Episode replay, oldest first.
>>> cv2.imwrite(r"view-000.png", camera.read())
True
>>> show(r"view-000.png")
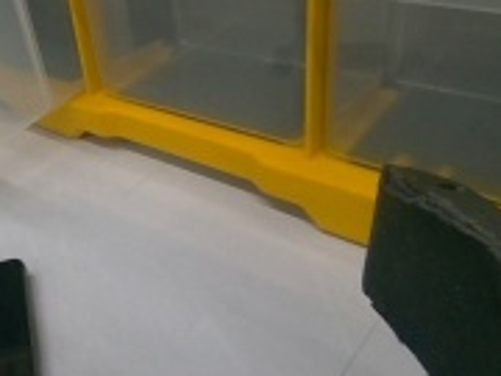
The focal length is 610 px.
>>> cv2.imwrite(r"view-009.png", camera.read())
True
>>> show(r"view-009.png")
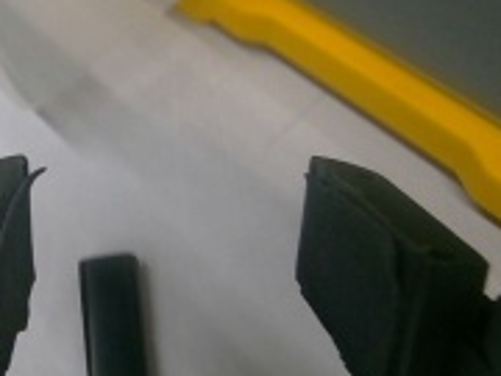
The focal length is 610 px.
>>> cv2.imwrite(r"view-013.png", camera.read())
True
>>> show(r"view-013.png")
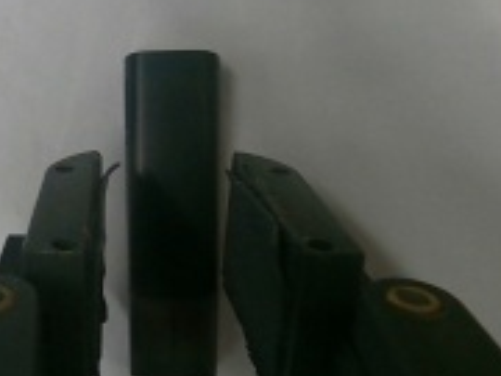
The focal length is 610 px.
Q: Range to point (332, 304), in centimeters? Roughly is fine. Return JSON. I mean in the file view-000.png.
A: {"estimate_cm": 21}
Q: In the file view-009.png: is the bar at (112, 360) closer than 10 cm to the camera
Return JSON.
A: {"estimate": false}
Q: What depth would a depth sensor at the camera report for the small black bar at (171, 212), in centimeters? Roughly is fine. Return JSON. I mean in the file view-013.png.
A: {"estimate_cm": 11}
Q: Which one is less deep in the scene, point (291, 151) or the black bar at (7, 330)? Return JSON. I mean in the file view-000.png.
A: {"estimate": "black bar at (7, 330)"}
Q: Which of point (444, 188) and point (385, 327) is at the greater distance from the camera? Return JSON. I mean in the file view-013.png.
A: {"estimate": "point (444, 188)"}
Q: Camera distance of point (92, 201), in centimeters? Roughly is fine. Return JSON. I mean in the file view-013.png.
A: {"estimate_cm": 9}
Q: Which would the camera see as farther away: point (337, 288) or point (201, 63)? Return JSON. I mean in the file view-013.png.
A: {"estimate": "point (201, 63)"}
